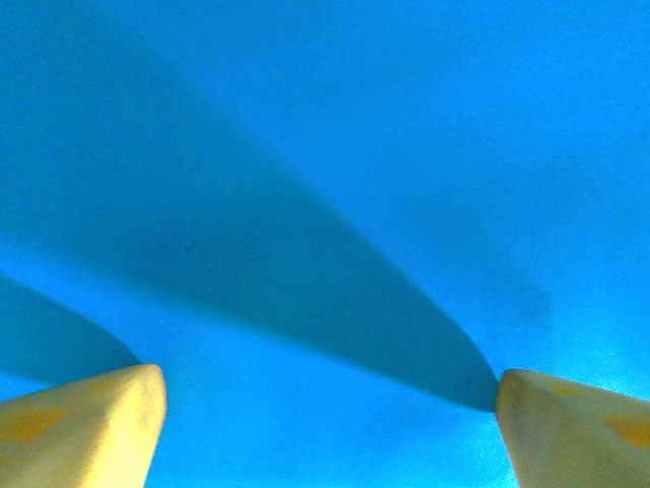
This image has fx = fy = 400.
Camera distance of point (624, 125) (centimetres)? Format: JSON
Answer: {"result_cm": 8.0}
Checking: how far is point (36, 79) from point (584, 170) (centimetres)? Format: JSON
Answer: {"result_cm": 11.7}
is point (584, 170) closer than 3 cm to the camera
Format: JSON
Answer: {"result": false}
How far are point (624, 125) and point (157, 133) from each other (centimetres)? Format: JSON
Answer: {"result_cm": 9.7}
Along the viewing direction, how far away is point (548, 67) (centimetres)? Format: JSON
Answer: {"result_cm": 7.9}
